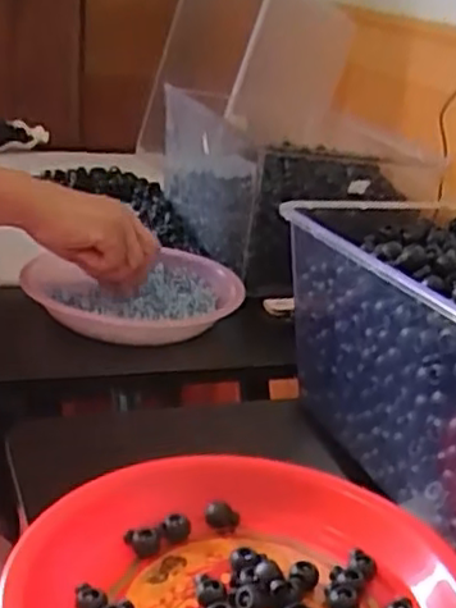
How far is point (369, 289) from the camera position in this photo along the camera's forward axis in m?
0.492

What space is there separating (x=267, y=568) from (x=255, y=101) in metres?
0.885

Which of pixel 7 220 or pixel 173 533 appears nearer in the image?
pixel 173 533

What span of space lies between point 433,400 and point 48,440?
0.267 metres

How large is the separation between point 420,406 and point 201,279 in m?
0.362

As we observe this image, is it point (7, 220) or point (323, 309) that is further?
point (7, 220)

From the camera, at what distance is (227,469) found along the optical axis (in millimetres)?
472

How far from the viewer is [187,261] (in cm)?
79.9

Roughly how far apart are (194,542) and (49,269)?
375 millimetres

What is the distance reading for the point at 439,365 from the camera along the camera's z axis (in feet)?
1.422

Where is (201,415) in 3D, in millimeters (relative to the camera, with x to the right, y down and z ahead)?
(-20, 85, 609)

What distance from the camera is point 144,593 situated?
0.394 metres

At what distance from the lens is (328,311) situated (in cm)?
55.4

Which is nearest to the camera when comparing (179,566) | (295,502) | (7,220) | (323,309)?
(179,566)

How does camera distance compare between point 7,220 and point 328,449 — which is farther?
point 7,220

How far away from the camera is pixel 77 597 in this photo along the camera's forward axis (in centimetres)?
37.8

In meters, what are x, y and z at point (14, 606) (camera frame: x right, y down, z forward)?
(-0.099, 0.140, 0.361)

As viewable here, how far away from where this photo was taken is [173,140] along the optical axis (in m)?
1.106

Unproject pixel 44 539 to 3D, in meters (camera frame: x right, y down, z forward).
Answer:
(-0.094, 0.120, 0.399)

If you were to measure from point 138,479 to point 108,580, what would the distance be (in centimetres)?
7.0

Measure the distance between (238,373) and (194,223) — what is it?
0.273 m

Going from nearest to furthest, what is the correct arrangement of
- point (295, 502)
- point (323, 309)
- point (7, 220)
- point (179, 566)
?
1. point (179, 566)
2. point (295, 502)
3. point (323, 309)
4. point (7, 220)

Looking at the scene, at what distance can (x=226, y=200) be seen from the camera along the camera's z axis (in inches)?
36.02
